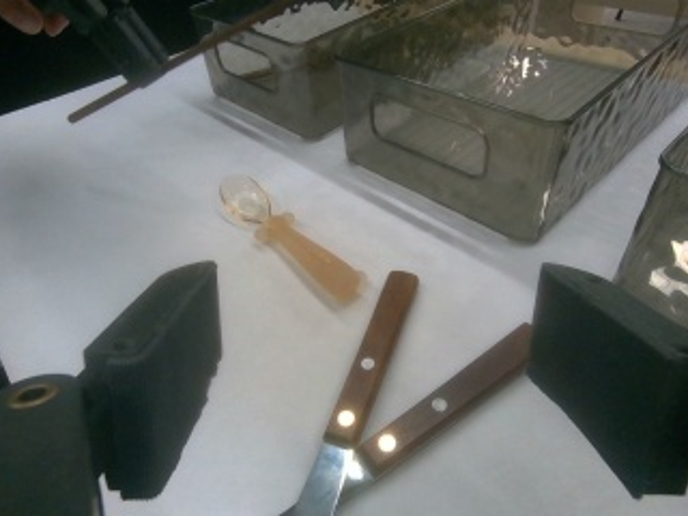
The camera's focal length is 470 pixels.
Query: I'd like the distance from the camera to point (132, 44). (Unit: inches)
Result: 11.0 inches.
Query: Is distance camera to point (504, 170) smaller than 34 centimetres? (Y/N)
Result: Y
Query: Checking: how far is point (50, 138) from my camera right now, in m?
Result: 0.408 metres from the camera.
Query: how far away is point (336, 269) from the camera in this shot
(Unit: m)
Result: About 0.261 metres.
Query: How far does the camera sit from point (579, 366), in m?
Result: 0.085 metres.
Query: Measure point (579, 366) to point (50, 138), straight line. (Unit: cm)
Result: Approximately 46.1 centimetres.
